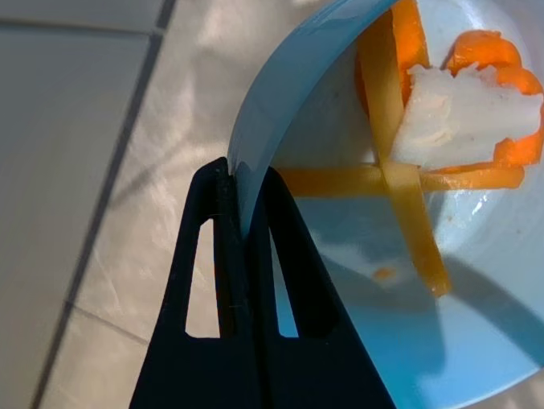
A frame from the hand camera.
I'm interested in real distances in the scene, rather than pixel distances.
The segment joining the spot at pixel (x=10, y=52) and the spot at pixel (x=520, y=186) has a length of 231 mm.
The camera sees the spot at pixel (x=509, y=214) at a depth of 166 mm.
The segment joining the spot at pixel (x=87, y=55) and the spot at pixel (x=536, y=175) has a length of 287 mm.
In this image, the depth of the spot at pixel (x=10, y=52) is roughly 249 mm.
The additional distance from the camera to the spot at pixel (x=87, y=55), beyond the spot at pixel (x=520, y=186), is 181 mm.
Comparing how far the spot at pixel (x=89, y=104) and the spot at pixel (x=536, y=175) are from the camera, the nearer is the spot at pixel (x=536, y=175).
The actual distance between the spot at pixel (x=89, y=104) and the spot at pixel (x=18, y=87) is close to 117 mm.
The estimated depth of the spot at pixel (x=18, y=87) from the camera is 274 mm.
